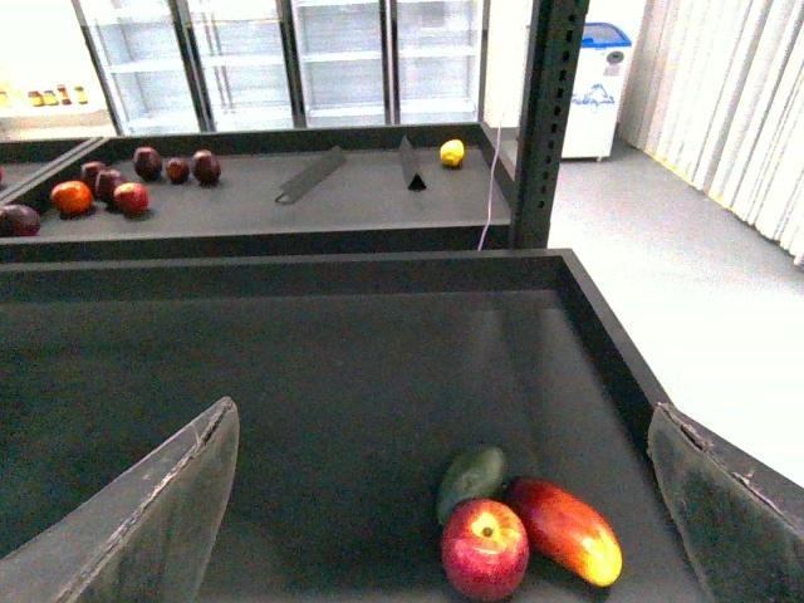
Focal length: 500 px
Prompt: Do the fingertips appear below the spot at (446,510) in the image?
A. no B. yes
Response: A. no

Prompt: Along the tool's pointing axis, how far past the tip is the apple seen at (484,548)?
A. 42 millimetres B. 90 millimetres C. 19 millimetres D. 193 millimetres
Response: D. 193 millimetres

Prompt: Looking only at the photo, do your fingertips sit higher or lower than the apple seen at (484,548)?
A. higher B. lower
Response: A. higher

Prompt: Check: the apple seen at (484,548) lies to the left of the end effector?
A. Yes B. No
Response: B. No

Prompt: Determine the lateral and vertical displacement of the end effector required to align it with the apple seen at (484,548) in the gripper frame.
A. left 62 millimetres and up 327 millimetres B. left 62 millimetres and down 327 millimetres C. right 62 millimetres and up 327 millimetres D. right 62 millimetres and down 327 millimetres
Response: D. right 62 millimetres and down 327 millimetres

